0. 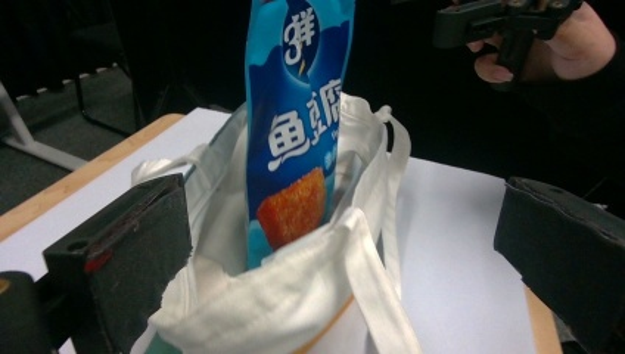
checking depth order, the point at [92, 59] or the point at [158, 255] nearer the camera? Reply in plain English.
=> I'd say the point at [158, 255].
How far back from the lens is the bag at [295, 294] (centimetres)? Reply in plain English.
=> Approximately 18.5 centimeters.
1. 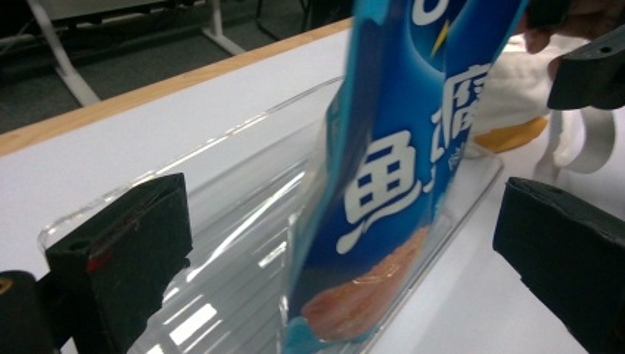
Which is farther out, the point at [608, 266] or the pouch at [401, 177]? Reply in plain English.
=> Looks like the pouch at [401, 177].
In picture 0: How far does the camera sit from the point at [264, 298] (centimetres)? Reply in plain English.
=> That's 17.4 centimeters.
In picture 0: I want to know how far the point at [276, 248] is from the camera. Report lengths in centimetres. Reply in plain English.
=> Estimated at 27.9 centimeters.
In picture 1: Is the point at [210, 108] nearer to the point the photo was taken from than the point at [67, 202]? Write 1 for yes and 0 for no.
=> 0
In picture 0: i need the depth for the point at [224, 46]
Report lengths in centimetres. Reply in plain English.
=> That's 142.8 centimeters.
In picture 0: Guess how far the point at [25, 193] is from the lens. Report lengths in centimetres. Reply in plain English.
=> Around 124.2 centimeters.
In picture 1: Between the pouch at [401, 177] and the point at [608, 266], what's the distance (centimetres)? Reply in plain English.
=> Just about 6.4 centimeters.
